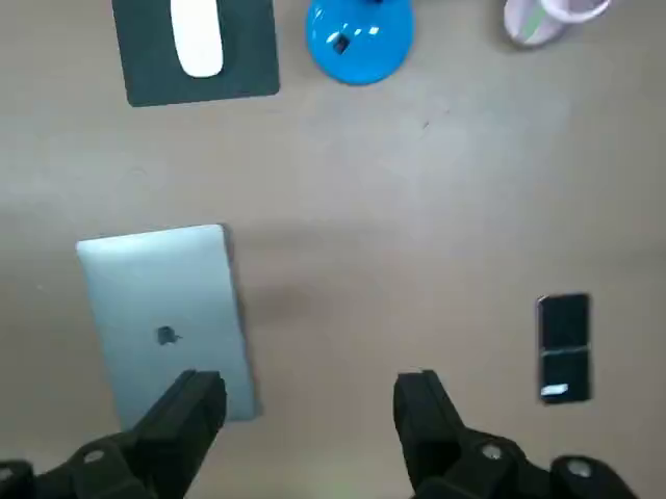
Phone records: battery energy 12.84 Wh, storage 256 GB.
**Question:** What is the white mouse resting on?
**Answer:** The white mouse is resting on a dark mouse pad.

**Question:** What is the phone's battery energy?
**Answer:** 12.84 Wh

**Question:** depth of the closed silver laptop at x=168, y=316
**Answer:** 0.587m

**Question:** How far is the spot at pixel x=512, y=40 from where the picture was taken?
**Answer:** 0.521m

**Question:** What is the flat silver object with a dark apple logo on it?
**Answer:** It is a closed laptop.

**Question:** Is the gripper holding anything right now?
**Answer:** No, nothing between its jaws.

